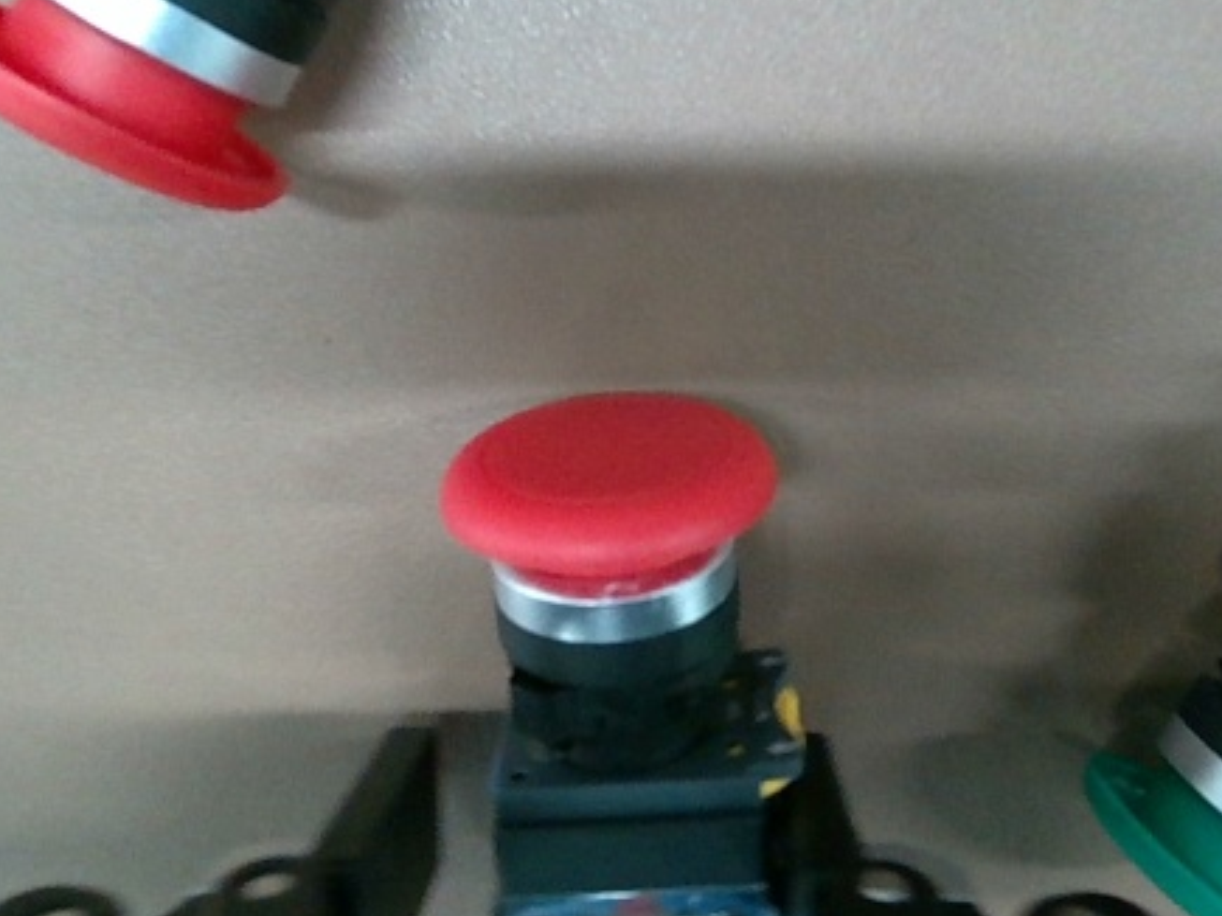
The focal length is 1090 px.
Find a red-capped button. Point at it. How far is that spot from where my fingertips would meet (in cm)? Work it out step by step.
Where the fingertips would meet: at (603, 789), depth ~ 16.4 cm
Red-capped button: at (602, 484), depth ~ 12.4 cm
Ahead = object depth - fingertip depth = 12.4 - 16.4 = -4.0 cm
Right of the fingertips ~ 0.3 cm
Down from the fingertips ~ -5.0 cm
Total distance = sqrt(ahead**2 + right**2 + down**2) = sqrt((-4.0)**2 + 0.3**2 + (-5.0)**2) = 6.4 cm
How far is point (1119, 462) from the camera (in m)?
0.15
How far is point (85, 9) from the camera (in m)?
0.10
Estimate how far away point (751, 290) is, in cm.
14.2
